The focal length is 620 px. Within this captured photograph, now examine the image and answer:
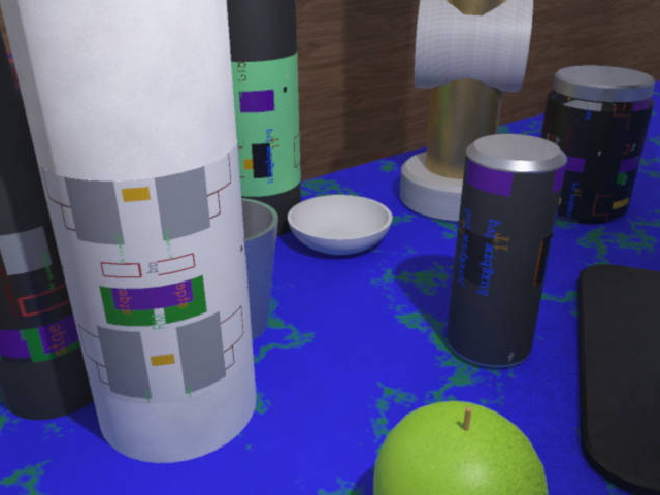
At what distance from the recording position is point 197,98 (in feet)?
0.804

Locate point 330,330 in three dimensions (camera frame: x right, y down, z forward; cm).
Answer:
(0.0, 5.6, 41.8)

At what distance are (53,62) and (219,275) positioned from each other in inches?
4.44

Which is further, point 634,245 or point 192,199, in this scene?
point 634,245

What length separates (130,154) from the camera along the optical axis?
24.0 cm

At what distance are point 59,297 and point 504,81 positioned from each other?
38.5cm

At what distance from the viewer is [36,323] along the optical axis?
316 mm

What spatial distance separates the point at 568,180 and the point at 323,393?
313mm

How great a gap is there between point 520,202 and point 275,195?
0.802 feet

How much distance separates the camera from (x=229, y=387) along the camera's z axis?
31.6 cm

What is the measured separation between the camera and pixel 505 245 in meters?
0.340

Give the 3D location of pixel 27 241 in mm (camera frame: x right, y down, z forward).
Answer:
(-146, -3, 296)

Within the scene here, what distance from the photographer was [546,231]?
341mm

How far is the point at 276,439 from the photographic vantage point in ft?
1.086

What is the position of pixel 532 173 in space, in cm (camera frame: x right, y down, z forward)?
(10.3, -3.8, 32.0)

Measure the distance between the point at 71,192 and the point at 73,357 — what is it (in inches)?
4.89

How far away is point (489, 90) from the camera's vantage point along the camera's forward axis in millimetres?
529

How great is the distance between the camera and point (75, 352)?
13.24 inches

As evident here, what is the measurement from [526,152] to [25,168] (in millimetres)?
251
